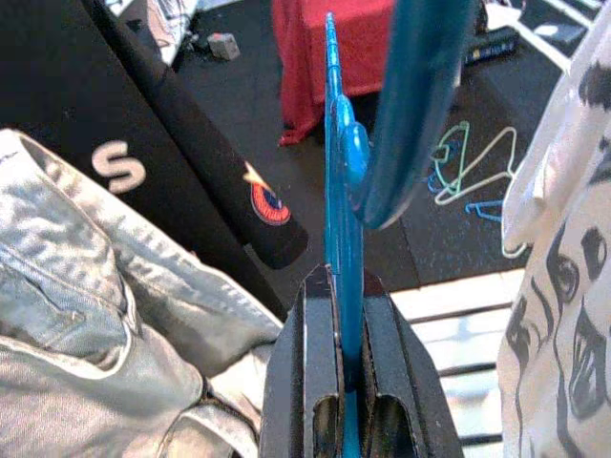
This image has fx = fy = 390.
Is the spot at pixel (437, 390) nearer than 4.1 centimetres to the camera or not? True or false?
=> False.
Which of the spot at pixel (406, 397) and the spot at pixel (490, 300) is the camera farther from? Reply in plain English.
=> The spot at pixel (490, 300) is farther.
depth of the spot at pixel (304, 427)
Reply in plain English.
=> Estimated at 6.2 centimetres.
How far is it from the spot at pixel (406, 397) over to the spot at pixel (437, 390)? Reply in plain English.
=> Somewhere around 0.8 centimetres.
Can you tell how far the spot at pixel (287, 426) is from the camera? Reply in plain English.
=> It's roughly 6.3 centimetres from the lens.
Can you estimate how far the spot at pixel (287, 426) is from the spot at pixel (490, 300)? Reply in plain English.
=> About 93.0 centimetres.
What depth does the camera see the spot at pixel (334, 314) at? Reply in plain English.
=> Roughly 7.9 centimetres from the viewpoint.
